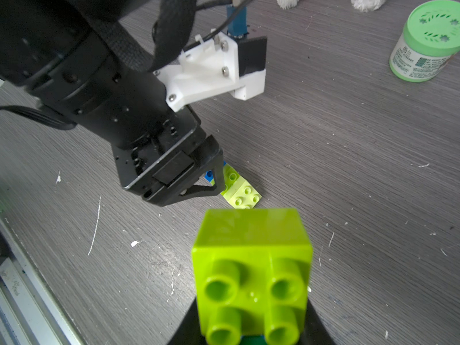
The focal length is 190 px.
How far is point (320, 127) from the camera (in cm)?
26.3
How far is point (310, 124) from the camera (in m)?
0.27
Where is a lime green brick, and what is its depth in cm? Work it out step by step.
Position in the image: (250, 268)
Opposite edges: (194, 276), (310, 276)
Span in the image = 310 - 194 = 116 px
Real span ≈ 3.5 cm
Distance from the camera = focal length · real span / span in the image = 190 · 3.5 / 116 = 5.7 cm
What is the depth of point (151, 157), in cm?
12.5
